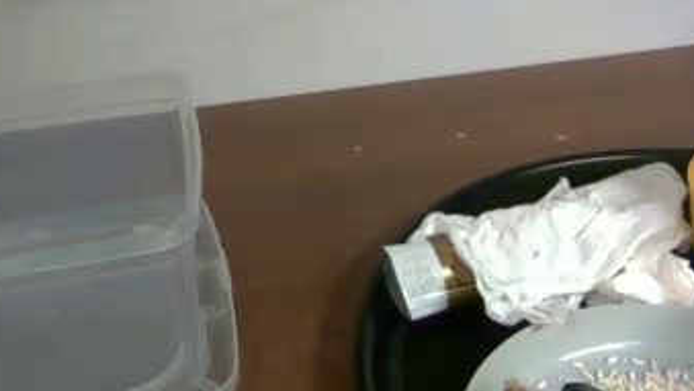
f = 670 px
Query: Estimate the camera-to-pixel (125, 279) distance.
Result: About 25.2 cm.
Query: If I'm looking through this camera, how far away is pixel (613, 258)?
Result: About 34.5 cm.
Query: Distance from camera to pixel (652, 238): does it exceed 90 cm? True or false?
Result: False.
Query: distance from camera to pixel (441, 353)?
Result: About 33.7 cm.
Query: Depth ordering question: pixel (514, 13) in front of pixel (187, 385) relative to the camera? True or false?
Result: False.
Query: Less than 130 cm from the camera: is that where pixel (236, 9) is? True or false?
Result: True.
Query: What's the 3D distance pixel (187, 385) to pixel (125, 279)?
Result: About 8.2 cm.
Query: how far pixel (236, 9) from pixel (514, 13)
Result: About 25.0 cm.
